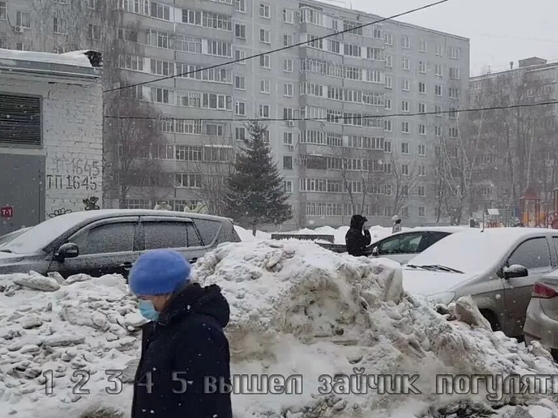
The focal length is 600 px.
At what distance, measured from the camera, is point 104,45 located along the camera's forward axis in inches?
343

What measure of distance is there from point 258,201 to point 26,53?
14.2m

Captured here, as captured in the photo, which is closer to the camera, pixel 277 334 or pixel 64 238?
pixel 277 334

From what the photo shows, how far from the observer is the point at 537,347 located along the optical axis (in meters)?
5.21

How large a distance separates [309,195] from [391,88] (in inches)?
408

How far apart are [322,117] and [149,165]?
27.3 ft

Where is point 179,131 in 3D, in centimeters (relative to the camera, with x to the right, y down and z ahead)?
(-286, -225, 1778)

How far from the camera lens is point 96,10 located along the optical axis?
7667mm

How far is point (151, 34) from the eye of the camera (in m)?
9.49

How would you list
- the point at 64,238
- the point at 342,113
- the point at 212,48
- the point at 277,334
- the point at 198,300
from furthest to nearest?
the point at 342,113 > the point at 212,48 > the point at 64,238 > the point at 277,334 > the point at 198,300

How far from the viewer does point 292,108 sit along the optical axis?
67.0 ft

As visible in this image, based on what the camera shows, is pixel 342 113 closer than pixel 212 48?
No

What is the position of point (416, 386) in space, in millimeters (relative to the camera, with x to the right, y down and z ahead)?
(991, 1279, 4225)

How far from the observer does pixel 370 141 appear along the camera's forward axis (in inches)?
918

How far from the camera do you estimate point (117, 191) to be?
11.2 metres

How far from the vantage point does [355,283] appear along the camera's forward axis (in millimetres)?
4369

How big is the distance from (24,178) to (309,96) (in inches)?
557

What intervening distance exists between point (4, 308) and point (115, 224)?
2.72 metres

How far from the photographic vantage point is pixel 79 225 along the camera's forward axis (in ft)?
21.9

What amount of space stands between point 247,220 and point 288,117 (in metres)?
4.78

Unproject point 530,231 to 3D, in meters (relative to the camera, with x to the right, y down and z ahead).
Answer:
(3.18, 0.29, 7.31)

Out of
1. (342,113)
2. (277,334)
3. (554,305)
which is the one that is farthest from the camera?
(342,113)

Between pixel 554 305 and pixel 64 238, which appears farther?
pixel 64 238
